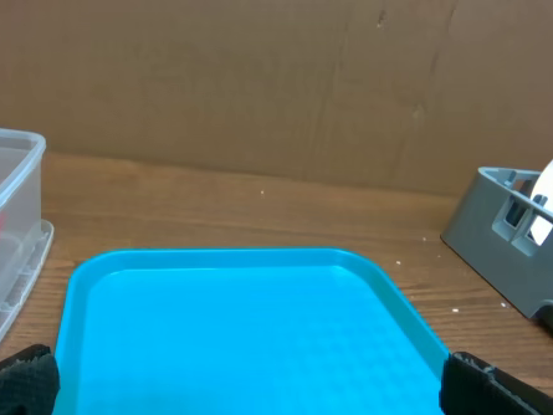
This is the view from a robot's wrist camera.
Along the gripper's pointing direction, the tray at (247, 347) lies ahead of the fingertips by 17.4 centimeters.
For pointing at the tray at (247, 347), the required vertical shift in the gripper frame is down.
